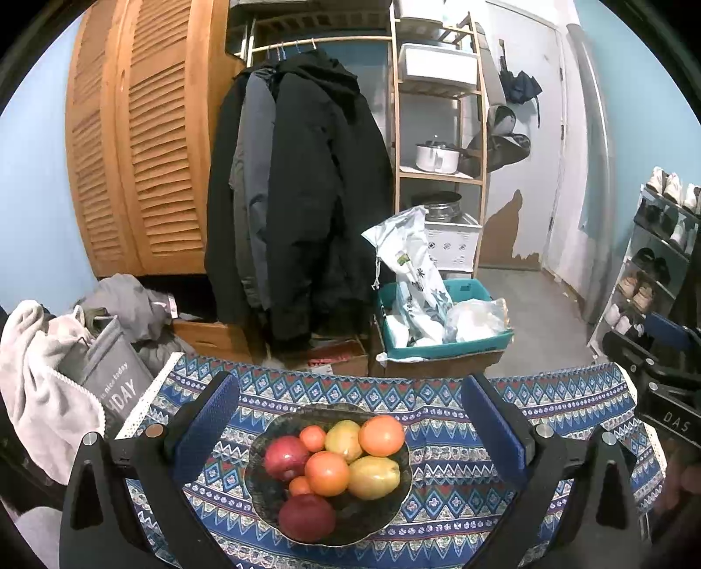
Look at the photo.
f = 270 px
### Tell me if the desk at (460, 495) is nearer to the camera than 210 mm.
No.

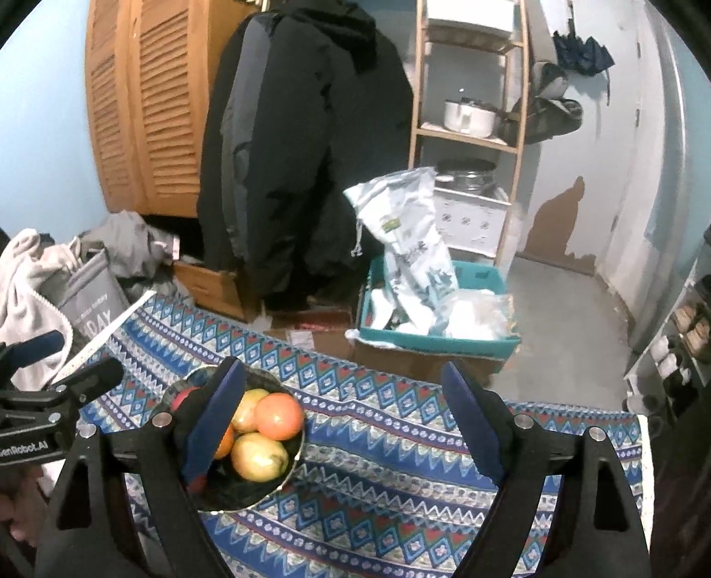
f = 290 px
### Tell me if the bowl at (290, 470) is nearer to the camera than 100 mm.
No.

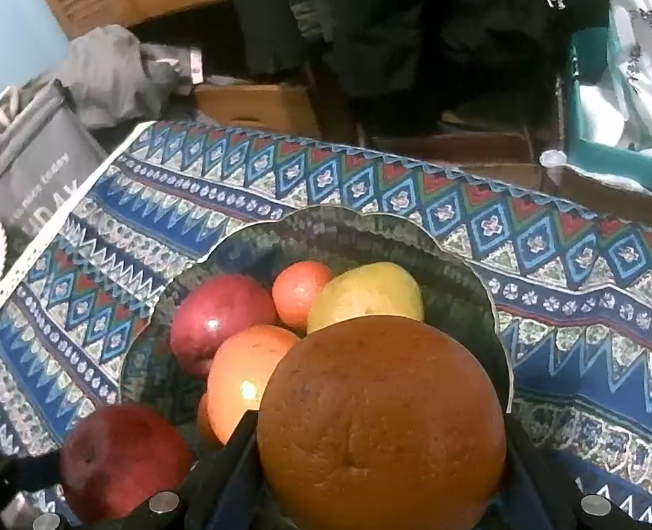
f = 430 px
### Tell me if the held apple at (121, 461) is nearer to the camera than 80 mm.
No.

